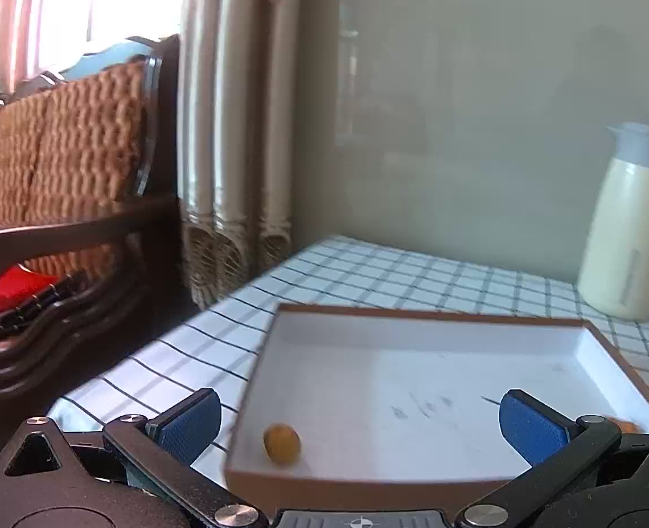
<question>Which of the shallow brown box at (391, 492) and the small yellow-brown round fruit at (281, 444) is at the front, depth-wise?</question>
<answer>the shallow brown box</answer>
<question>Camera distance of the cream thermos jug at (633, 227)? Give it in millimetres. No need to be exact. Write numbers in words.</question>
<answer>four hundred forty-nine millimetres</answer>
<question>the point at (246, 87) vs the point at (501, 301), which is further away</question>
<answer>the point at (246, 87)</answer>
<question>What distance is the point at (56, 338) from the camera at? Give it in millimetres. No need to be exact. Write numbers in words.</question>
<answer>six hundred twenty-four millimetres</answer>
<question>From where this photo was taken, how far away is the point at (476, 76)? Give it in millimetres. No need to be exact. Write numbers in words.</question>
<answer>six hundred two millimetres</answer>
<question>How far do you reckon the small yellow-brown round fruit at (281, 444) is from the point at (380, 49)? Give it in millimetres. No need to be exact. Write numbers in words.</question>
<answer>six hundred thirty-nine millimetres</answer>
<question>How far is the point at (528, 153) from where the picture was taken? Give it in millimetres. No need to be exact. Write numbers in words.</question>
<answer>five hundred ninety-nine millimetres</answer>
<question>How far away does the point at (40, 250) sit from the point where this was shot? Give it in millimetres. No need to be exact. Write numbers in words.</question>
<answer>five hundred twenty-three millimetres</answer>
